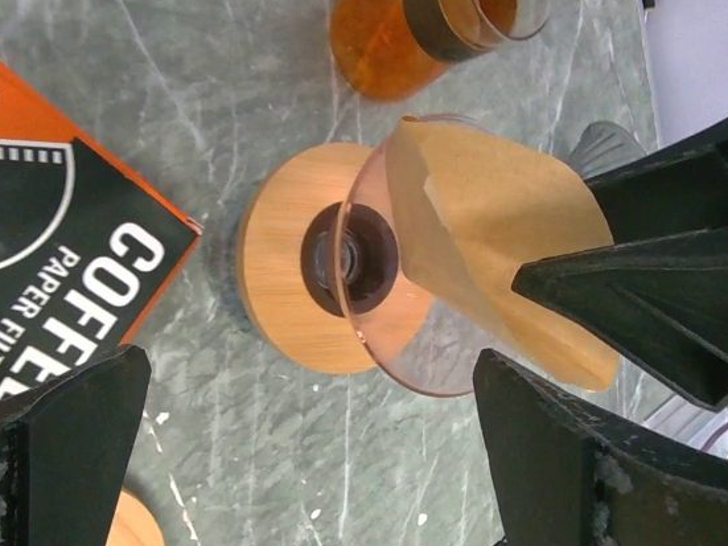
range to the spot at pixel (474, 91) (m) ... 0.49
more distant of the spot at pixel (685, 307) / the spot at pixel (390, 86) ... spot at pixel (390, 86)
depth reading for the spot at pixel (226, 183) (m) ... 0.37
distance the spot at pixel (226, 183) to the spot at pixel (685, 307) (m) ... 0.27
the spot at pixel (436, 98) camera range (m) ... 0.47
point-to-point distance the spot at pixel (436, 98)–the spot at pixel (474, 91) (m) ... 0.04
